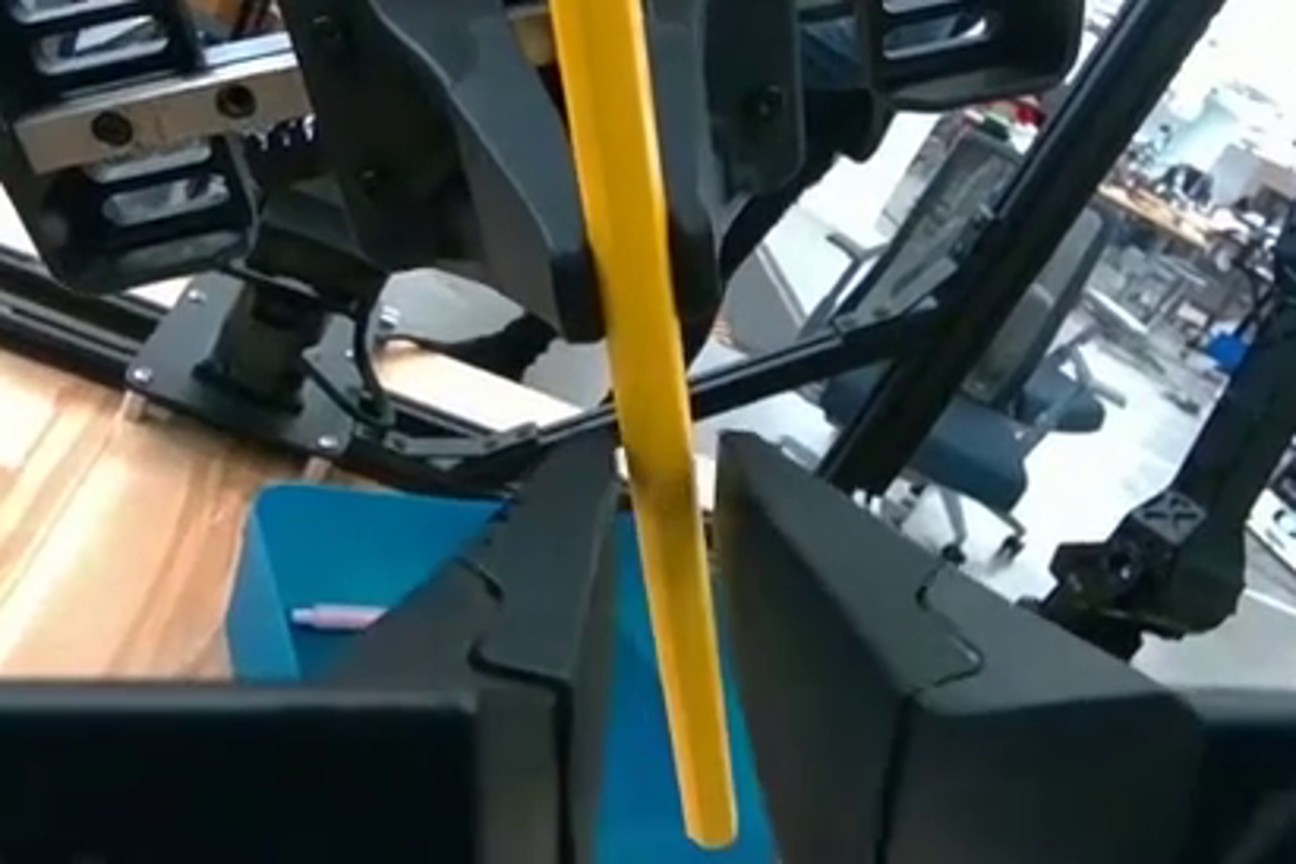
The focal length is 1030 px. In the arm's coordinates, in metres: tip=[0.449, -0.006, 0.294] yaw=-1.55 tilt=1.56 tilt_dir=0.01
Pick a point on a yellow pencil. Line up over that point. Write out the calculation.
Yellow pencil: at (629, 269)
Going straight down, the gripper lands at: (681, 483)
Error right in the picture ≈ -0.015 m
Error up in the picture ≈ 0.005 m
Picture right, in the arm's axes = (cos(yaw), sin(yaw)) = (cos(-1.55), sin(-1.55)) = (0.021, -1.000)
Picture up, in the arm's axes = (-sin(yaw), cos(yaw)) = (1.000, 0.021)
Move = error right × picture right + error up × picture up = -0.015 × (0.021, -1.000) + 0.005 × (1.000, 0.021) = (0.005, 0.015) m
Target = tip + move = (0.449, -0.006) + (0.005, 0.015) = (0.454, 0.009) m
Distance to move = √(0.005² + 0.015²) = 0.016 m
Lined up already (within 0.02 m)? 0.016 < 0.02, so yes
